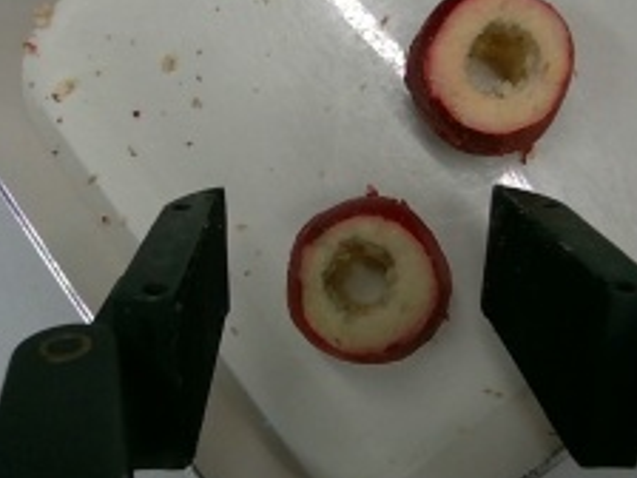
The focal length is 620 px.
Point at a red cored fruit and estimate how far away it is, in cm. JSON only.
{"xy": [368, 268], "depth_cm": 11.3}
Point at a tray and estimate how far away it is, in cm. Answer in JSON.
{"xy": [180, 35], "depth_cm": 14.2}
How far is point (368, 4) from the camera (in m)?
0.134
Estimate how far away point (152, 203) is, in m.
0.139
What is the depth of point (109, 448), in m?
0.052
